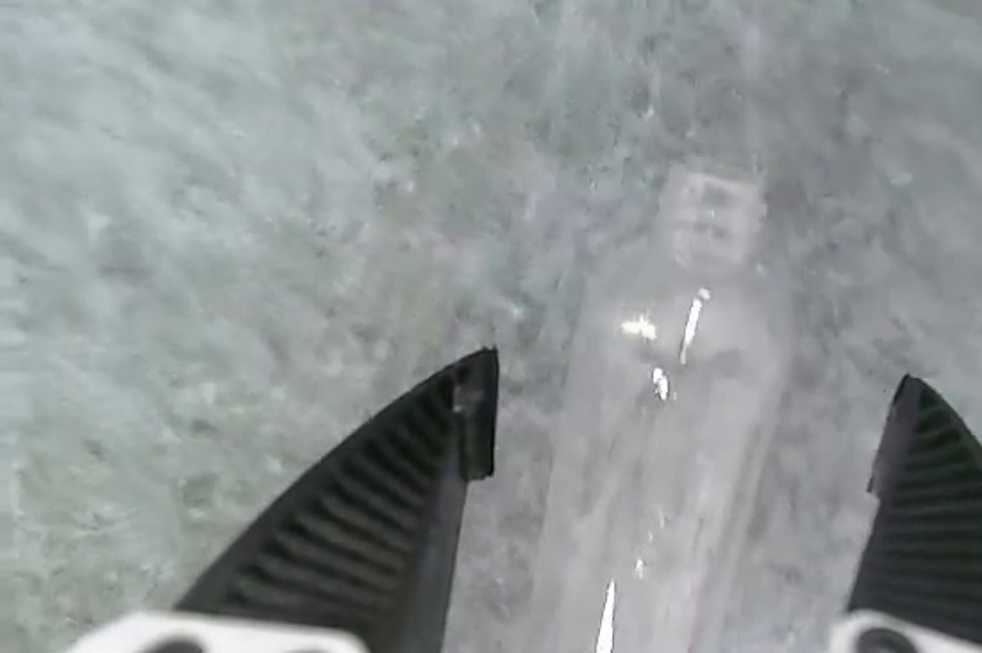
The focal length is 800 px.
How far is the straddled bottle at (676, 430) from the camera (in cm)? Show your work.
Physical size ≈ 5.0 cm
Edge pixels: (563, 410), (765, 446)
Apparent size = sqrt((765 - 563)^2 + (446 - 410)^2) = 205 px
Distance from the camera = focal length * physical size / apparent size = 800 * 5.0 / 205 = 19.5 cm
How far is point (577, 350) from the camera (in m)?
0.184
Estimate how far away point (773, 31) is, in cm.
16.4
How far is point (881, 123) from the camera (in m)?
0.171
